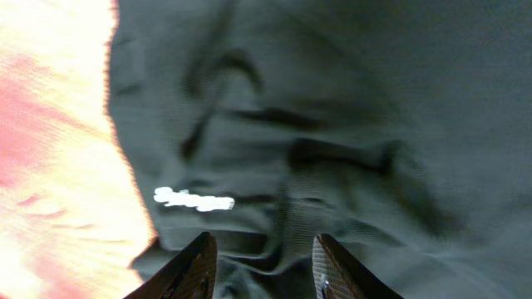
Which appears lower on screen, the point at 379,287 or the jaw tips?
the point at 379,287
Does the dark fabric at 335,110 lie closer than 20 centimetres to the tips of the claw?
yes
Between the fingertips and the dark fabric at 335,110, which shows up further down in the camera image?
the fingertips
